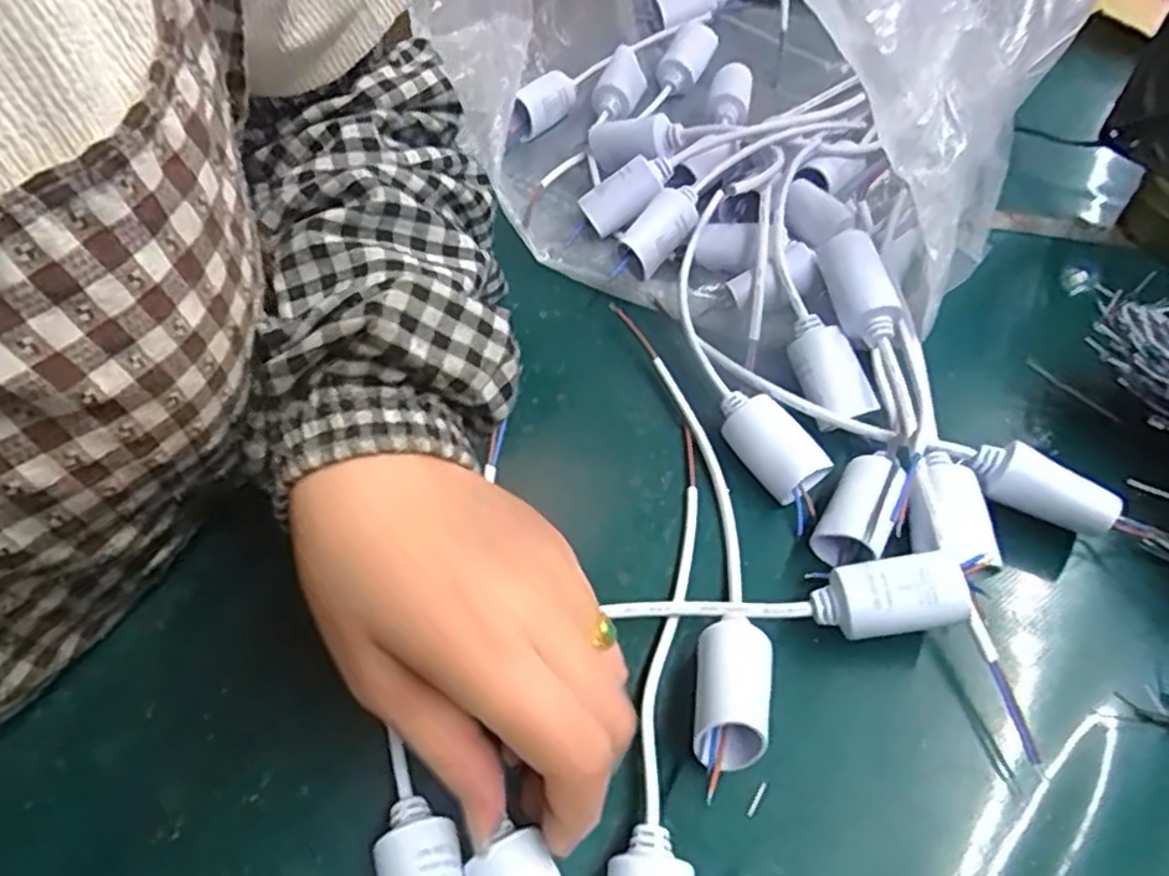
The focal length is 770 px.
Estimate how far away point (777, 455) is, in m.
0.323
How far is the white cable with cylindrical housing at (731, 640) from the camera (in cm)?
31.5
